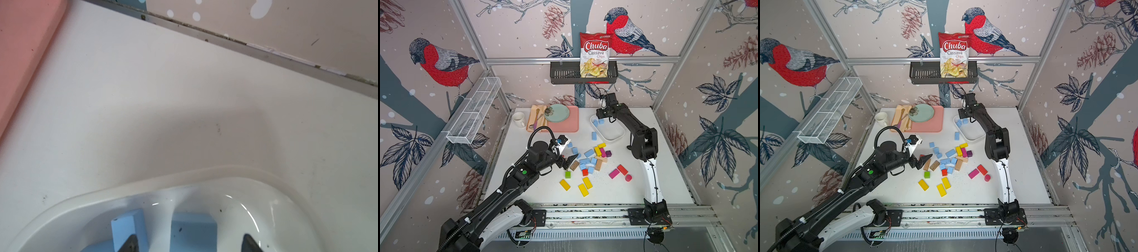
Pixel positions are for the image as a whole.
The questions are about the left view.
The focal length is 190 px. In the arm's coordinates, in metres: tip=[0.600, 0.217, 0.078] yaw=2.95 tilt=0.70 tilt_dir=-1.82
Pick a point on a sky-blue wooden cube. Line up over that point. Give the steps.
Sky-blue wooden cube: at (192, 247)
Spot straight below the gripper: (189, 232)
Error right in the image ≈ 0.003 m
Error up in the image ≈ -0.009 m
Image right, in the arm's axes = (cos(yaw), sin(yaw)) = (cos(2.95), sin(2.95)) = (-0.982, 0.190)
Image up, in the arm's axes = (-sin(yaw), cos(yaw)) = (-0.190, -0.982)
Move = error right * image right + error up * image up = 0.003 * (-0.982, 0.190) + (-0.009) * (-0.190, -0.982) = (-0.001, 0.009) m
Target = tip + move = (0.600, 0.217) + (-0.001, 0.009) = (0.599, 0.226) m
Distance to move = sqrt((-0.001)^2 + 0.009^2) = 0.009 m
Already lined up (within 0.02 m)? 0.009 < 0.02, so yes
